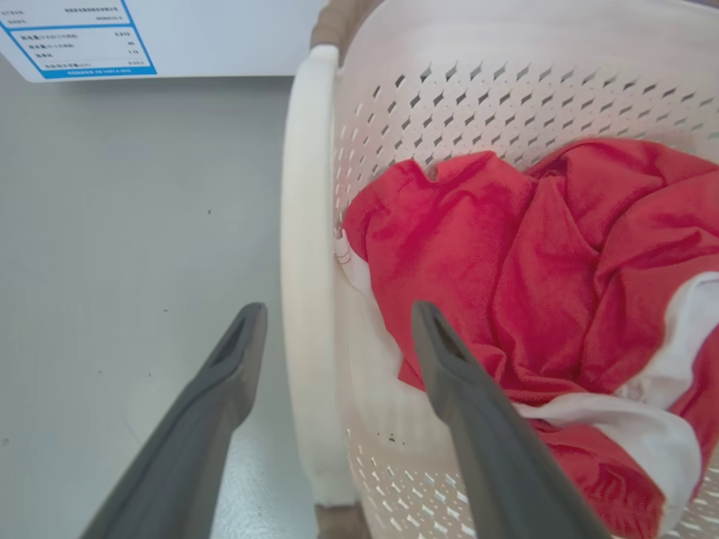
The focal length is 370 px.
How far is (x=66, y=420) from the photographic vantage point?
0.200 m

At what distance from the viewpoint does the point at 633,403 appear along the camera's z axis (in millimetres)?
161

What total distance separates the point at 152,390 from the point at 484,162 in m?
0.243

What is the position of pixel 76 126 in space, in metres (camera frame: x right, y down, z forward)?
(-0.192, -0.097, 0.242)

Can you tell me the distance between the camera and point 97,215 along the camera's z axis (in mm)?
230

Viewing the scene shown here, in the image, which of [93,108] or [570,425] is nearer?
[570,425]

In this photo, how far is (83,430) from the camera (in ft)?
0.656

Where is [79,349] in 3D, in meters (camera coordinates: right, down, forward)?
(-0.168, 0.048, 0.210)

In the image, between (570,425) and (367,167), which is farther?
(367,167)

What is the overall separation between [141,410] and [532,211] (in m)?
0.258

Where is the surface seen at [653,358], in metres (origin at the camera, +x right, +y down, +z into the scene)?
(0.133, 0.041, 0.166)

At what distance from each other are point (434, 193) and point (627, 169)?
106 mm

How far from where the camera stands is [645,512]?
0.144m

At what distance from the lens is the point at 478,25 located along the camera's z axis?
15.2 centimetres

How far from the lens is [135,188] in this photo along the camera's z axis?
238 millimetres

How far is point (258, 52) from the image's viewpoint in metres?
0.218

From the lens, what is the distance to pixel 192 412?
0.232ft

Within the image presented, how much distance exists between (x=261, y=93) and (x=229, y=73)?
3.5 cm

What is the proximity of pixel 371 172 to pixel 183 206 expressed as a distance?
126 mm

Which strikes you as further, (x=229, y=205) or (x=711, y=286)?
(x=229, y=205)

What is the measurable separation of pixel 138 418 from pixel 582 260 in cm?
26.9
